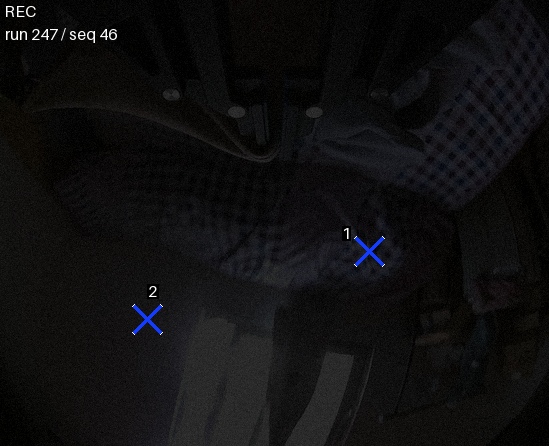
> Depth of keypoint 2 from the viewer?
approximately 822 millimeters
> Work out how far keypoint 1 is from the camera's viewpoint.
approximately 619 millimeters
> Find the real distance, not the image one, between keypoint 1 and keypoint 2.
approximately 1079 millimeters
